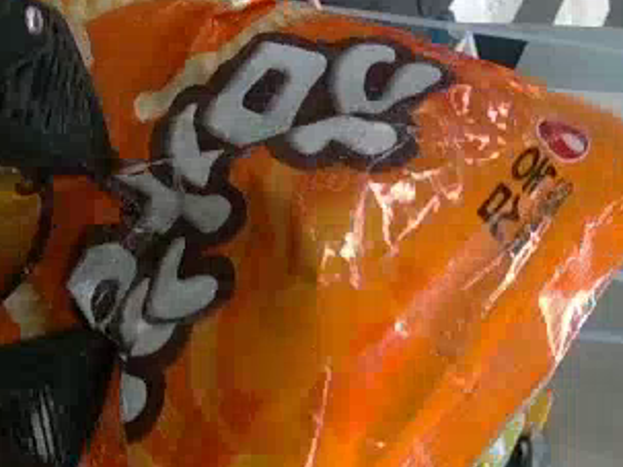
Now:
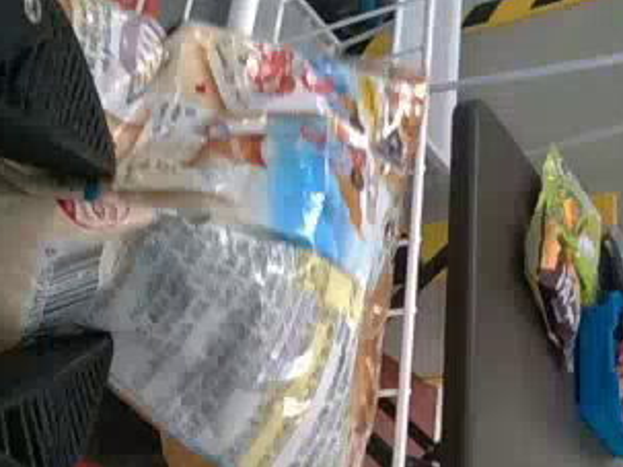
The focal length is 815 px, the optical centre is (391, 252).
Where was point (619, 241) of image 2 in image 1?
[537, 449]
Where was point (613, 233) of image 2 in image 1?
[534, 438]
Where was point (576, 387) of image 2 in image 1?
out of view
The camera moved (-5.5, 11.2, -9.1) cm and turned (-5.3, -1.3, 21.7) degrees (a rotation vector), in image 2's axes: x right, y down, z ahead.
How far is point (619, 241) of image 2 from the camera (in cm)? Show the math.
Match in image 1: (537, 449)
Lens distortion: small
Corrected for the turn = (537, 449) rotated by (5.3, 1.3, -21.7) degrees = (602, 303)
Parallax in y = 303 - 241 = 62 px
Pixels from centre = 303 - 252 = 51 px
Depth = (focal length × move down - pixels from centre × move ahead) / parallax = (815 × 11.2 - 51 × (-9.1)) / 62 = (9128 - (-464.1)) / 62 = 9592.1 / 62 = 154.7 cm
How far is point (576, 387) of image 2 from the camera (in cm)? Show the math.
Match in image 1: out of view, so can't triangulate
Depth by eye ≈ 134.9 cm
